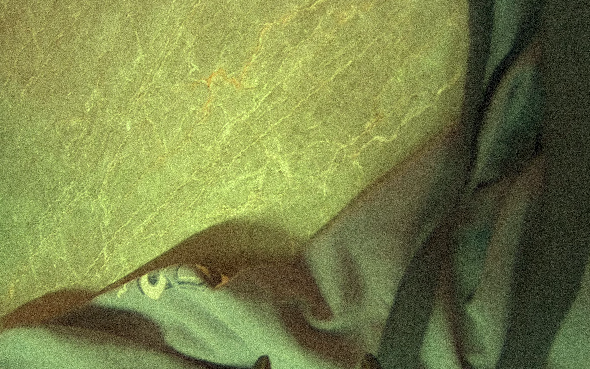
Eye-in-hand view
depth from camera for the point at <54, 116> I'd say 12.5 inches.
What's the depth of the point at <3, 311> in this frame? I'd estimate 14.5 inches.
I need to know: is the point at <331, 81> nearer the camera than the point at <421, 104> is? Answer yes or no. no
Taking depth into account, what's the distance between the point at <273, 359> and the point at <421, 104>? I'd say 5.6 inches.
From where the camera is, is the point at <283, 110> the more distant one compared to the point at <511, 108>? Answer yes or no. yes
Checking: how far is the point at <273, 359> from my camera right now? 5.8 inches from the camera.
